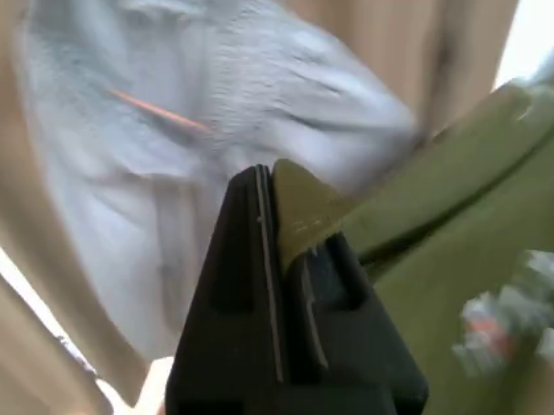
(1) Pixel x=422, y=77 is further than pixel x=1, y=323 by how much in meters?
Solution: 0.258 m
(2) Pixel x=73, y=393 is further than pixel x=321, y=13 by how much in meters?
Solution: 0.152 m
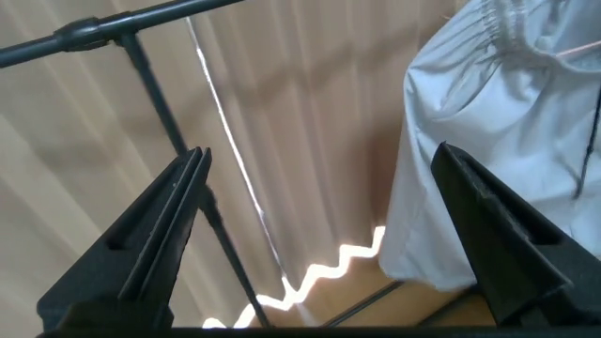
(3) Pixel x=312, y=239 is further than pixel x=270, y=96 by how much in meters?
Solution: 0.338 m
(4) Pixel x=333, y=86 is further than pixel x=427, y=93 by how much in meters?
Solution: 0.419 m
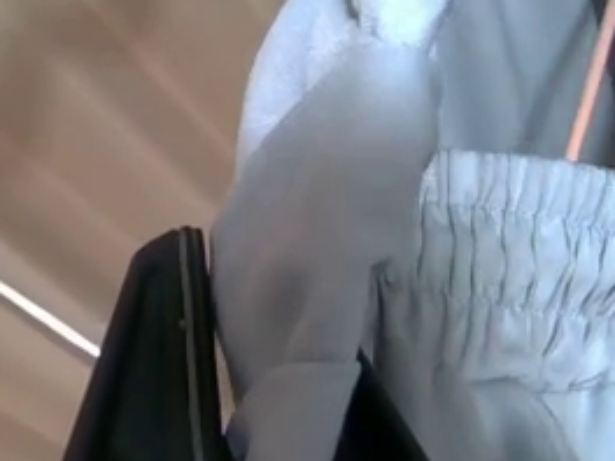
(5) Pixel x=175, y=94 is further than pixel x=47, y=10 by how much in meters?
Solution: 0.103 m
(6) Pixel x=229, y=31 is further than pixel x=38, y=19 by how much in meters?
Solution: 0.126 m
